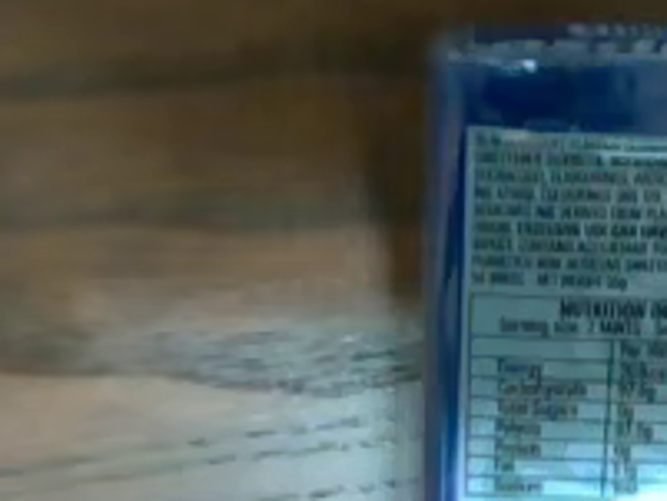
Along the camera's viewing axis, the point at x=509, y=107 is 8.8 cm out.
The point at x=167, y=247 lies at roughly 12.1 cm from the camera.
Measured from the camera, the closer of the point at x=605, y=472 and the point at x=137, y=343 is the point at x=605, y=472.
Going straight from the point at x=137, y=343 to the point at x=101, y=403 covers 0.9 cm.
